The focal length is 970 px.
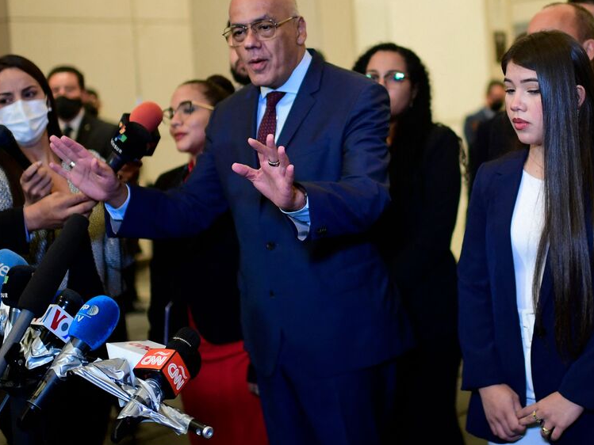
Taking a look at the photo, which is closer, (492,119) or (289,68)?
(289,68)

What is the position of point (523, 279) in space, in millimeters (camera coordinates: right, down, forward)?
(609, 155, 2617)

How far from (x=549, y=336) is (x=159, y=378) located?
1.20 meters

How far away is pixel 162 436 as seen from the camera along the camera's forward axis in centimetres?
534

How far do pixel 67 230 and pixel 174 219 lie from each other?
1.11m

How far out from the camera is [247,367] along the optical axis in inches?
148

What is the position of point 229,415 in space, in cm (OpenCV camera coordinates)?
(-27, 76, 385)

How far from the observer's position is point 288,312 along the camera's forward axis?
2987mm

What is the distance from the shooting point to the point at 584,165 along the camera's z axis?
2534mm

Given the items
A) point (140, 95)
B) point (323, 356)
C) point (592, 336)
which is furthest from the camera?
point (140, 95)

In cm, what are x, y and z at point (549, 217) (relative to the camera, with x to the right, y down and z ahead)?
(66, -1, 254)

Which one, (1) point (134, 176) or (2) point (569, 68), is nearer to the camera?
(2) point (569, 68)

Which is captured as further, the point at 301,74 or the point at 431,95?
the point at 431,95

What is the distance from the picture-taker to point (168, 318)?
409 centimetres

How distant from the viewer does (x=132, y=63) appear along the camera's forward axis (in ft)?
33.4

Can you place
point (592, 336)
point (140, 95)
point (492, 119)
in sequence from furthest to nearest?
point (140, 95), point (492, 119), point (592, 336)

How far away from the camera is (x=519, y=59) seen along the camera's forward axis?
2586 mm

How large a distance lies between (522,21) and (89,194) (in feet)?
40.4

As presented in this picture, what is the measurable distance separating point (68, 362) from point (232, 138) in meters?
1.40

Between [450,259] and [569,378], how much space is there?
1.42 m

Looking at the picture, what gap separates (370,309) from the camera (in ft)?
9.83

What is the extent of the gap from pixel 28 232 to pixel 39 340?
0.92 meters

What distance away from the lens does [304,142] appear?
2.95 meters
